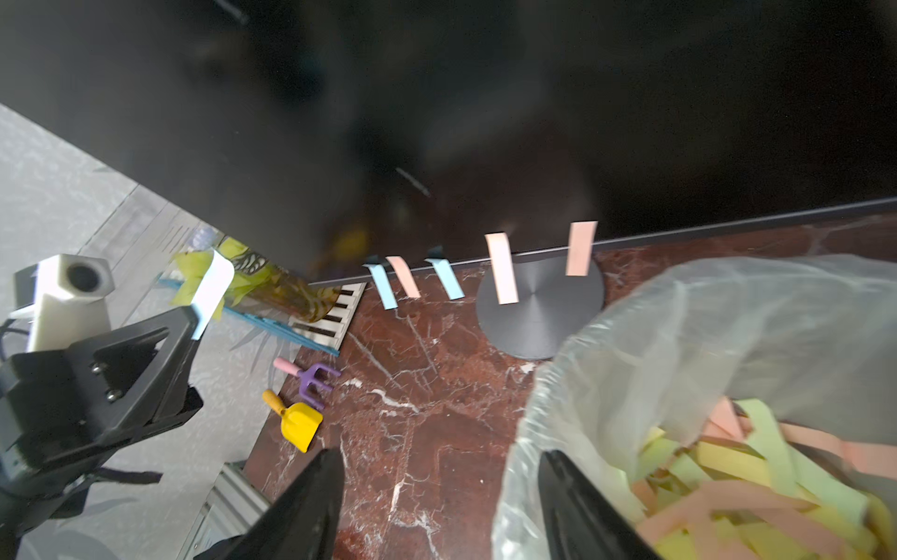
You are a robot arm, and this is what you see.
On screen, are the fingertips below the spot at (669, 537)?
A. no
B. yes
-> A
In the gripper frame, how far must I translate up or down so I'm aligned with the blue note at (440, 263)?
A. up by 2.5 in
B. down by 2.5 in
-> B
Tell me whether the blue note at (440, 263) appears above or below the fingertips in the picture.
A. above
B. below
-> A
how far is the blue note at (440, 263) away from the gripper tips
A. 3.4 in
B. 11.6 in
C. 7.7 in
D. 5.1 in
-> B
